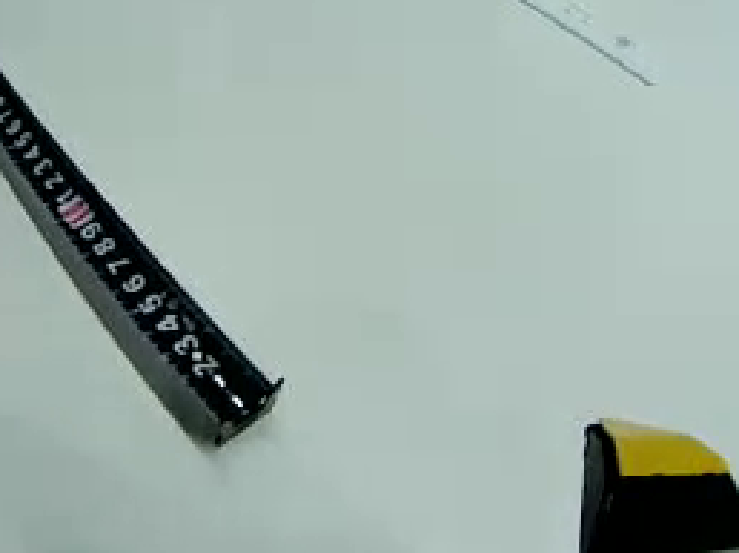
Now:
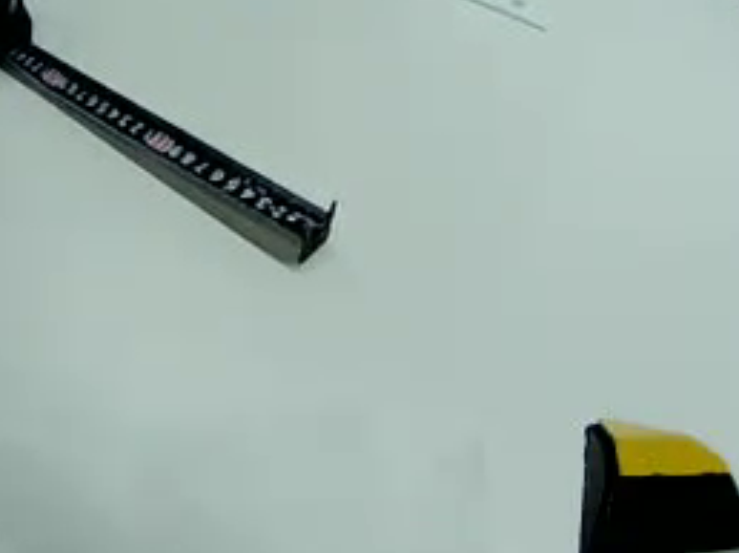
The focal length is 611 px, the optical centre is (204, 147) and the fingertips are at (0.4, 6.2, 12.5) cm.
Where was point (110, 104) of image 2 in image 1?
[31, 137]
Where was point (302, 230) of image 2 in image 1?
[228, 404]
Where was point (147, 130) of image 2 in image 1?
[65, 188]
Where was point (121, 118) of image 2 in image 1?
[39, 163]
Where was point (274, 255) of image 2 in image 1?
[185, 426]
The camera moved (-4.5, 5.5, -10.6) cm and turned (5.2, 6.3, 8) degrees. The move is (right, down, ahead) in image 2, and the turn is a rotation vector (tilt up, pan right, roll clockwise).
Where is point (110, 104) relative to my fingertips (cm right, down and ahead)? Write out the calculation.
Match in image 1: (31, 137)
Lens distortion: small
Corrected for the turn = (31, 137) rotated by (-5.2, -6.3, -8) degrees = (-41, 223)
Shift in x = -41 - 110 = -151 px
Pixels from centre = -41 - 204 = -245 px
Depth = (focal length * move right - pixels from centre * move ahead) / shift = (611 * (-4.5) - (-245) * (-10.6)) / (-151) = (-2749.5 - 2597) / (-151) = -5346.5 / (-151) = 35.4 cm
Right of the camera = (x - centre x) * depth / focal length = (110 - 204) * 35.4 / 611 = -5.4 cm
Down from the camera = (y - centre y) * depth / focal length = (104 - 147) * 35.4 / 611 = -2.5 cm
Offset = (right, down, depth) - fingertips = (-5.4, -2.5, 35.4) - (0.4, 6.2, 12.5) = (-5.8, -8.7, 22.9) cm
Is that point where the fingertips would close? no
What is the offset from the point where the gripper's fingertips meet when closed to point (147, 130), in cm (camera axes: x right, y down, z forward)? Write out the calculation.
Match in image 1: (65, 188)
Lens distortion: small
Corrected for the turn = (65, 188) rotated by (-5.2, -6.3, -8) degrees = (2, 271)
Shift in x = 2 - 147 = -145 px
Pixels from centre = 2 - 204 = -202 px
Depth = (focal length * move right - pixels from centre * move ahead) / shift = (611 * (-4.5) - (-202) * (-10.6)) / (-145) = (-2749.5 - 2141.2) / (-145) = -4890.7 / (-145) = 33.7 cm
Right of the camera = (x - centre x) * depth / focal length = (147 - 204) * 33.7 / 611 = -3.1 cm
Down from the camera = (y - centre y) * depth / focal length = (130 - 147) * 33.7 / 611 = -0.9 cm
Offset = (right, down, depth) - fingertips = (-3.1, -0.9, 33.7) - (0.4, 6.2, 12.5) = (-3.5, -7.1, 21.2) cm
Is that point where the fingertips would close? no
